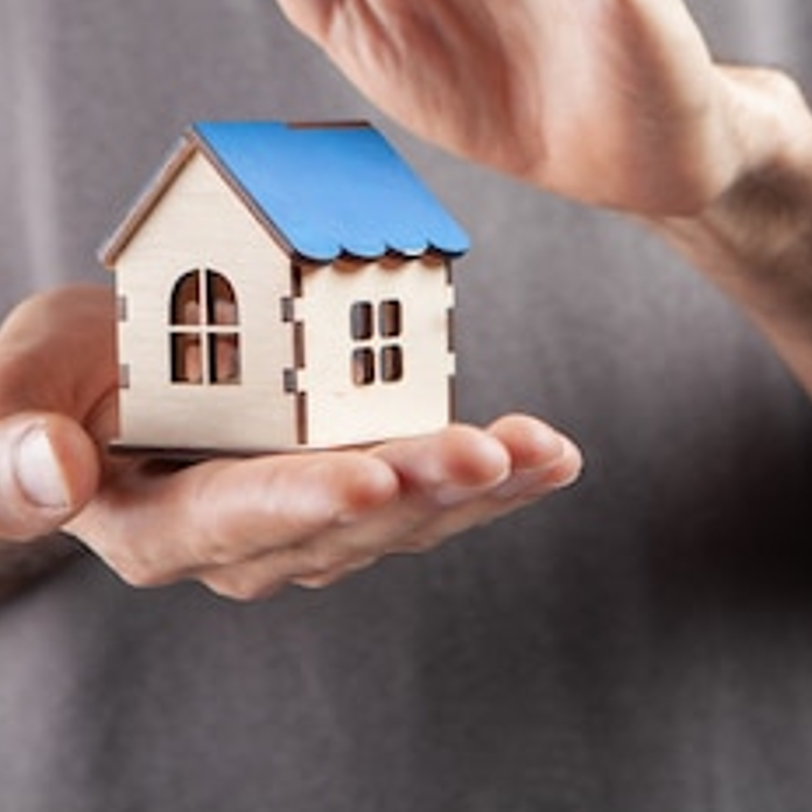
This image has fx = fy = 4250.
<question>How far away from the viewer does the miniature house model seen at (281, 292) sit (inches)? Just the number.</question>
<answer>40.2</answer>
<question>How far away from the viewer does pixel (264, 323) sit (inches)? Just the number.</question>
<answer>40.2</answer>
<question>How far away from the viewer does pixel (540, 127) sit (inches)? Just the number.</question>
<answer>40.6</answer>
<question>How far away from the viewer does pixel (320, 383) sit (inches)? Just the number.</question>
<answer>39.9</answer>
